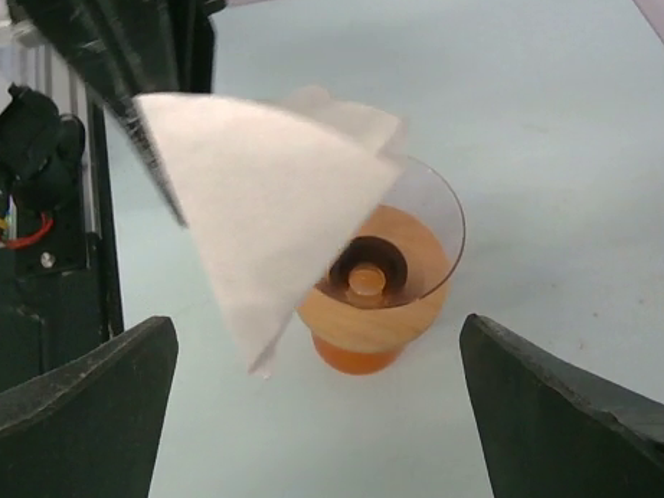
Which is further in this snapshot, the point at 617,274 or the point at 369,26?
the point at 369,26

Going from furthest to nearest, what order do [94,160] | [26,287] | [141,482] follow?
[94,160] > [26,287] > [141,482]

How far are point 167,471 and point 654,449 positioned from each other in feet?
1.620

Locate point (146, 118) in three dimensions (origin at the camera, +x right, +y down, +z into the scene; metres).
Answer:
(-0.056, -0.039, 0.170)

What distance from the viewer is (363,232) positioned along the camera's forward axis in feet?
1.423

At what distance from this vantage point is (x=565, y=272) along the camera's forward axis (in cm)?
57.5

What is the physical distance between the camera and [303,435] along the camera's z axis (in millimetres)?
503

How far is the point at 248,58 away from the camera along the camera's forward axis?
71.7 cm

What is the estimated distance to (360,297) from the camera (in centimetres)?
43.2

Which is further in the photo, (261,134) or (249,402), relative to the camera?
(249,402)

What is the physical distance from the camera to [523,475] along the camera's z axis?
0.349 feet

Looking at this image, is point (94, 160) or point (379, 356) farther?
point (94, 160)

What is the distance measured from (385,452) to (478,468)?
0.083 metres

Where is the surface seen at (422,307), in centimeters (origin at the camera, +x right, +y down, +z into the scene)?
(6.4, 4.1, 39.8)

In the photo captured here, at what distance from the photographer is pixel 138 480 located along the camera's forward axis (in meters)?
0.120

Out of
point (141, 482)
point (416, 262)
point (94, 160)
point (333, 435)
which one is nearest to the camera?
point (141, 482)

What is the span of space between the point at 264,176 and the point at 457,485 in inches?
16.10

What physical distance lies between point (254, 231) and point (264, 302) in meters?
0.025

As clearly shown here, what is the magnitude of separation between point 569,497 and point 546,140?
624 mm

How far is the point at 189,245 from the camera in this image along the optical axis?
59.3 centimetres

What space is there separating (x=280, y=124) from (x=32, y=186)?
0.487 meters

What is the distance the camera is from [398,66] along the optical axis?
2.316 feet

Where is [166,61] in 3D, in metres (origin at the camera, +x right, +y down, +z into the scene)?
(-0.053, -0.060, 0.179)
